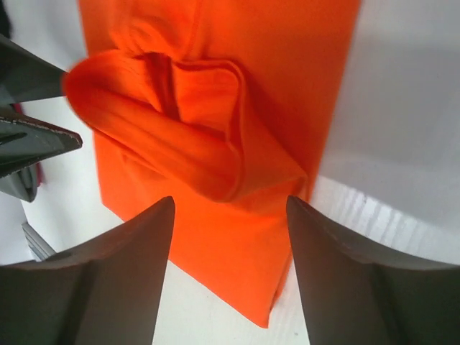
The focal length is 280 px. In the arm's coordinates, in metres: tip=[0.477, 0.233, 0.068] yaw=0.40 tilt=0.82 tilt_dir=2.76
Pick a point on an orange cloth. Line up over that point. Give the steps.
Orange cloth: at (205, 97)
Where the gripper would land: (246, 187)
Gap right in the image ~ -0.043 m
Gap up in the image ~ 0.047 m
Image right, in the arm's axes = (cos(yaw), sin(yaw)) = (cos(0.40), sin(0.40)) = (0.921, 0.389)
Image up, in the arm's axes = (-sin(yaw), cos(yaw)) = (-0.389, 0.921)
Move = gap right * image right + gap up * image up = -0.043 * (0.921, 0.389) + 0.047 * (-0.389, 0.921) = (-0.058, 0.027) m
New position = tip + move = (0.477, 0.233) + (-0.058, 0.027) = (0.419, 0.260) m
Distance to move = sqrt((-0.058)**2 + 0.027**2) = 0.064 m
Already lined up (within 0.02 m)? 0.064 >= 0.02, so no
